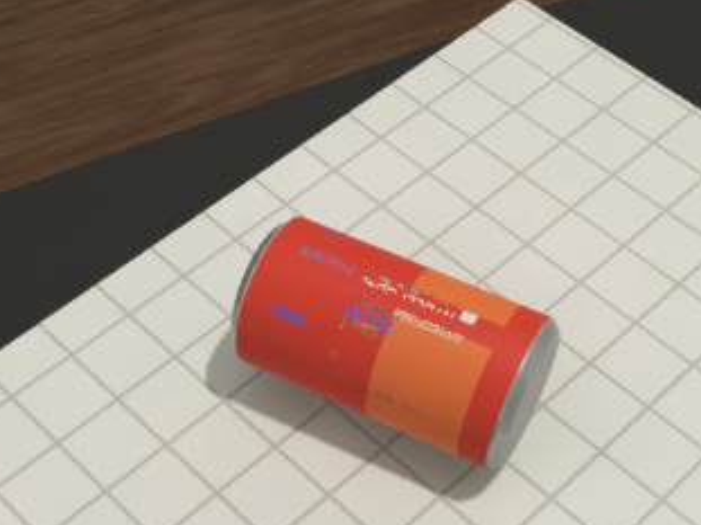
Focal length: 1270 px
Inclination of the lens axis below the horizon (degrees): 50
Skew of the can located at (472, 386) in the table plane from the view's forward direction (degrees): 64
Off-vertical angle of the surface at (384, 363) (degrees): 38
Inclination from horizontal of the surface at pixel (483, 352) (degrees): 19
